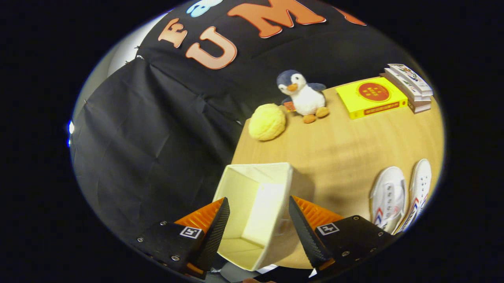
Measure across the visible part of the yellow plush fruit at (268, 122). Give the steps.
Real size: about 13.5 cm
Edges: (249, 122), (285, 122)
Size in the image = 285 - 249 = 36 px
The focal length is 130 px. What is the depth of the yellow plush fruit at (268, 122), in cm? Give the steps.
Distance = focal length * real size / size in the image = 130 * 13.5 / 36 = 48.8 cm
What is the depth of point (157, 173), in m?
0.64
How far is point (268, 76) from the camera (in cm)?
61.3
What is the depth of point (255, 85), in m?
0.70
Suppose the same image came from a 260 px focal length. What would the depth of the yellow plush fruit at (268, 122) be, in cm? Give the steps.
Distance = focal length * real size / size in the image = 260 * 13.5 / 36 = 97.5 cm
